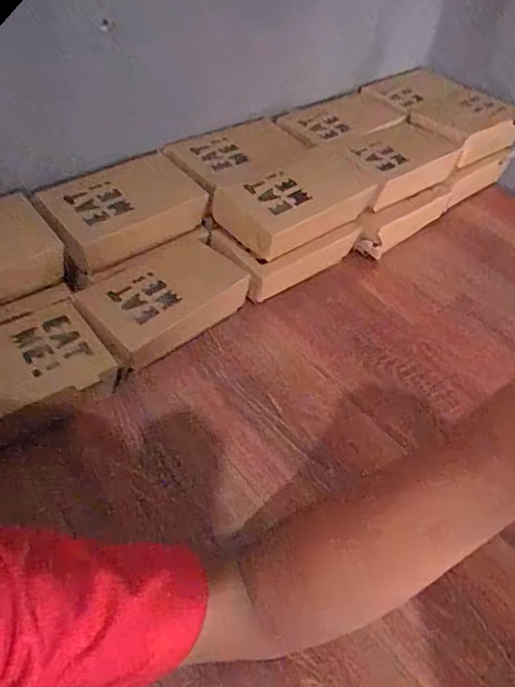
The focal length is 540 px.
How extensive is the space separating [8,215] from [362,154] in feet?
1.302

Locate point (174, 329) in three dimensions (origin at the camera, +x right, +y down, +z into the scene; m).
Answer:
(-0.077, -0.013, 0.504)

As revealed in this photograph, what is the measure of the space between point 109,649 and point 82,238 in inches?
14.41

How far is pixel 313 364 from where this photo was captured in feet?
1.792

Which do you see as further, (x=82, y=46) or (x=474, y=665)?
(x=82, y=46)

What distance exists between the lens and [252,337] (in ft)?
1.857

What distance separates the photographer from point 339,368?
0.545m

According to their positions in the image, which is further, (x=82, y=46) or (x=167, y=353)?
(x=82, y=46)

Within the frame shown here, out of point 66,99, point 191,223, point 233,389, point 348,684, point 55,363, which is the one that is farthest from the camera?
point 66,99

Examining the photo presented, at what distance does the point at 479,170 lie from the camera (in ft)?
2.392

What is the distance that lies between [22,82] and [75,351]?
0.456 meters

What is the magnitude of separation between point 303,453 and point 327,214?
243 millimetres

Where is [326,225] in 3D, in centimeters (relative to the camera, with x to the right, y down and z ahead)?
(7.3, -12.6, 57.1)

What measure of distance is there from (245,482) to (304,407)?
96 millimetres

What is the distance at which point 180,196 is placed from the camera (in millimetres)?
566

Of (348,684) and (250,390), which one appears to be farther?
(250,390)

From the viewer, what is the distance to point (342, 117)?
2.319 ft

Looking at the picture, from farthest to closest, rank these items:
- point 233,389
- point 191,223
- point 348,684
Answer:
point 191,223 → point 233,389 → point 348,684

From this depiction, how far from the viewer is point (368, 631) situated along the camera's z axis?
0.371m

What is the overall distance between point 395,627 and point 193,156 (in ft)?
1.670

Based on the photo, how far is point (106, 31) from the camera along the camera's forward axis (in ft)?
1.806

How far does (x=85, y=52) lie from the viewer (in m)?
0.615

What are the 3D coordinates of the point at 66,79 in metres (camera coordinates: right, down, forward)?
(-0.245, -0.339, 0.689)
